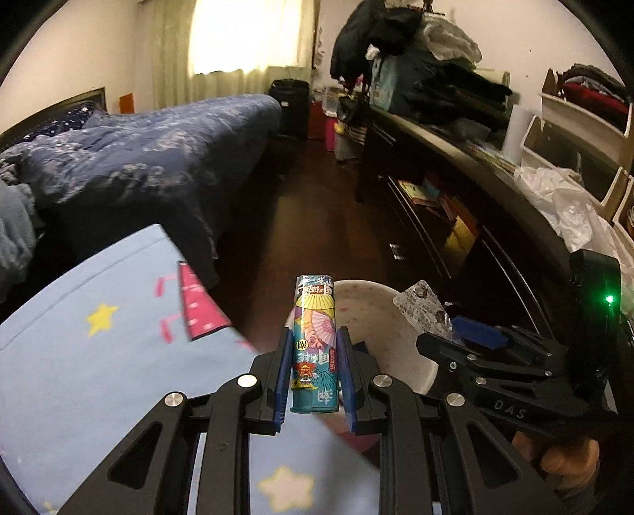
### Depth to the spot at pixel (298,107), please. I need it in cm.
220.4 centimetres.

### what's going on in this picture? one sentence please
a gripper is holding a colourful printed tube upright in a cluttered bedroom, with a bed on the left and a dark dresser piled with stuff on the right.

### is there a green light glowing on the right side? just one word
yes

### i need the depth for the spot at pixel (495,137)
I need it in cm.
52.4 centimetres.

### What depth does the camera see the printed tube at (315,344) at in cm?
10.9 centimetres.

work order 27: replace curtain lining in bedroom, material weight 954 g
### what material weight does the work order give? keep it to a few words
954 g

### Is it more than 200 centimetres from the camera to the spot at pixel (242,276)?
No.

